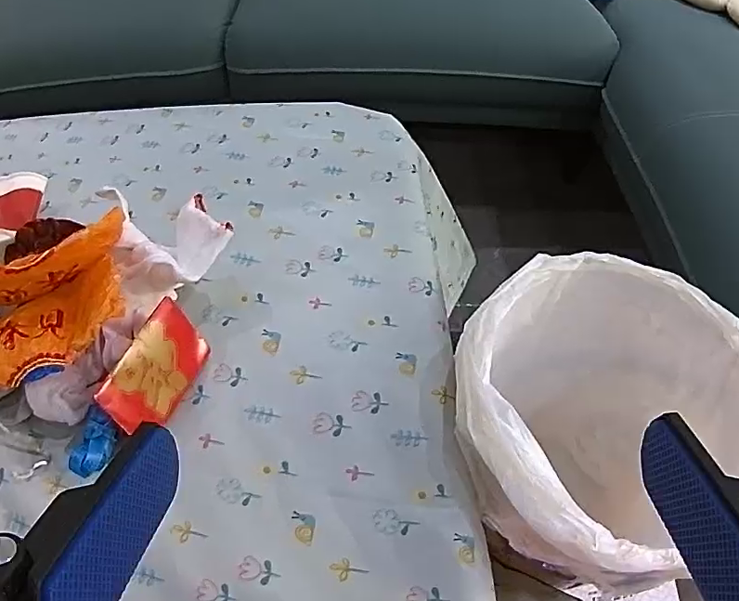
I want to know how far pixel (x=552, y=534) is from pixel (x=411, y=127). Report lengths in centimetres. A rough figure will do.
114 cm
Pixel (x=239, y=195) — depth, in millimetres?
504 mm
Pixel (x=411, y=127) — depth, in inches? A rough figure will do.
51 in
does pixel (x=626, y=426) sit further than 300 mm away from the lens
yes
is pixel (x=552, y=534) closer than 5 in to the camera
no
